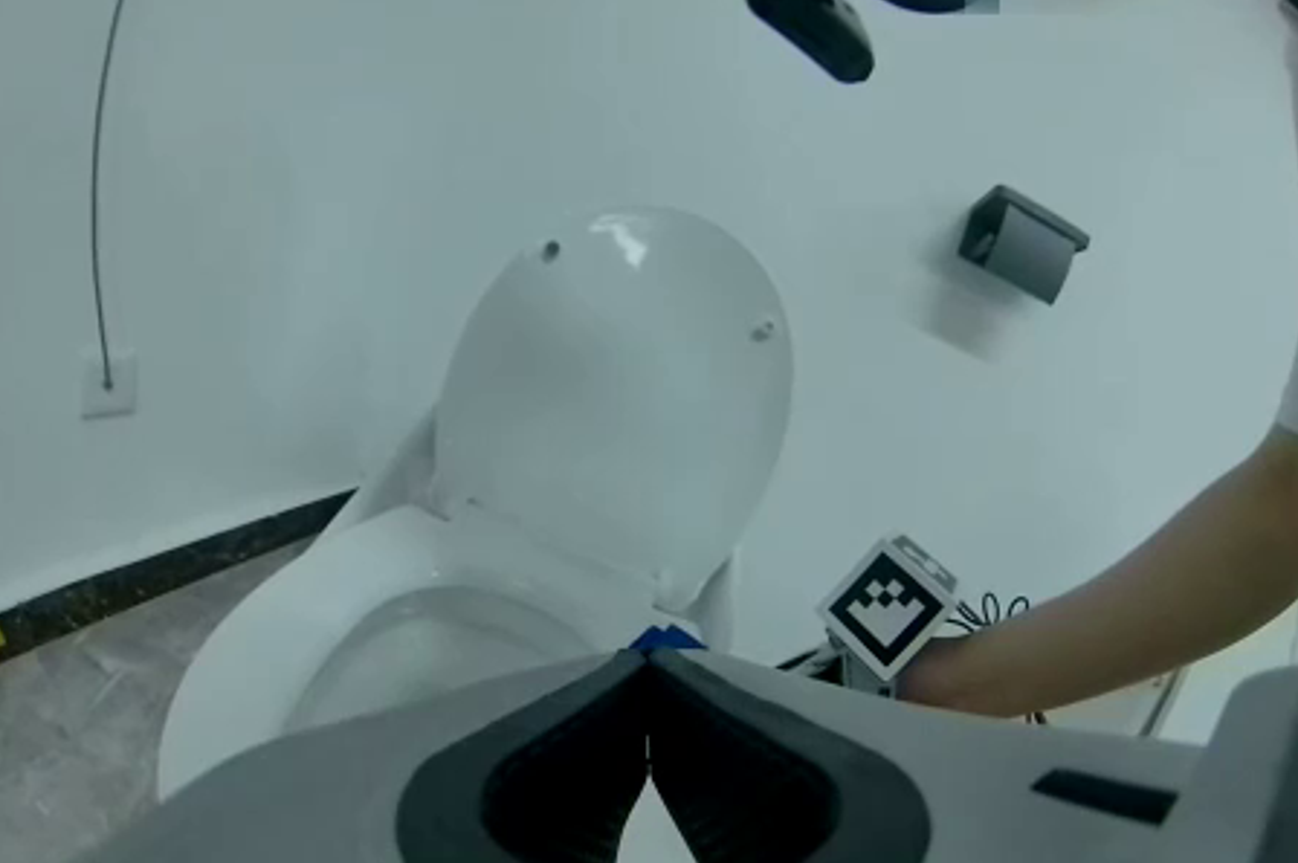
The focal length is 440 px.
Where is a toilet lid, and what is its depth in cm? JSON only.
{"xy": [612, 406], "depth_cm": 47.4}
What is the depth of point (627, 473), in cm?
47.3
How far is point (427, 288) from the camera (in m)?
0.877
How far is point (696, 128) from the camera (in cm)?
67.7
